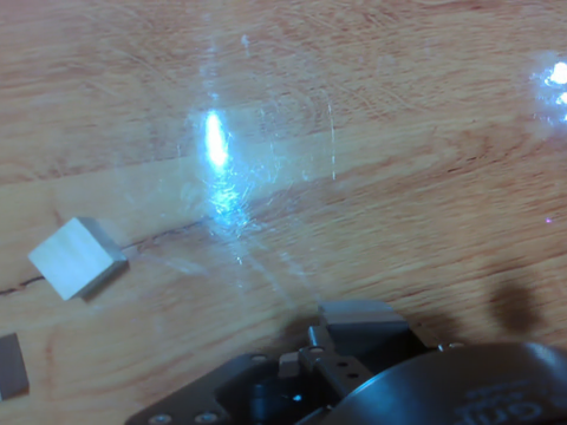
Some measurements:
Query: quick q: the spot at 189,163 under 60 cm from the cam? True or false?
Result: true
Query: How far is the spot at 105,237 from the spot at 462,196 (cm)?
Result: about 19.7 cm
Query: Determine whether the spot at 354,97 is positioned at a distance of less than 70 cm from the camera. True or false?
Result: true
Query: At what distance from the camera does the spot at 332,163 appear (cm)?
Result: about 29.9 cm
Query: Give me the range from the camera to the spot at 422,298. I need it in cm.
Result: about 29.8 cm
